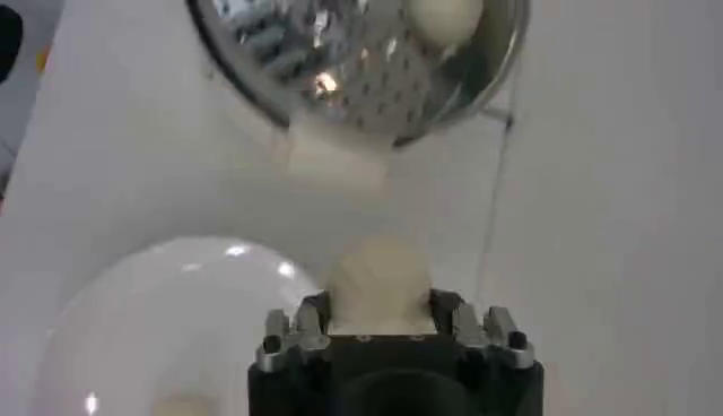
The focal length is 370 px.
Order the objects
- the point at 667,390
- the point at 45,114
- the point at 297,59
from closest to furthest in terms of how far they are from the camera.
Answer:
the point at 297,59, the point at 45,114, the point at 667,390

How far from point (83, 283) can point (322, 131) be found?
313 millimetres

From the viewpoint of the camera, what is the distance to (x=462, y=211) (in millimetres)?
558

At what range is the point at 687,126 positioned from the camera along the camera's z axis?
74.5 cm

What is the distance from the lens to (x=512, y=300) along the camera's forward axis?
1.915 ft

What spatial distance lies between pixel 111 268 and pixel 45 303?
0.073 metres

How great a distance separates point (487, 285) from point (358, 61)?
39.0cm

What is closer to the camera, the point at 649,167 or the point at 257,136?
the point at 257,136

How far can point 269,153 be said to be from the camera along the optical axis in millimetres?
455

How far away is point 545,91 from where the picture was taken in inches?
24.25

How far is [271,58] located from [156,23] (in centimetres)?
20.1

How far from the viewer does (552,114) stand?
62.3 centimetres

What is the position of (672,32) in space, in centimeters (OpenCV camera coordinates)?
(62.8, -36.8, 74.1)

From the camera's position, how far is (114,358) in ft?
1.265

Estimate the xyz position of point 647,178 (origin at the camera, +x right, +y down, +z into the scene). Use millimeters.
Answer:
(547, -68, 702)

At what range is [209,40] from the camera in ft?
0.930

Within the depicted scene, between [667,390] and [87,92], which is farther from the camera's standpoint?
[667,390]
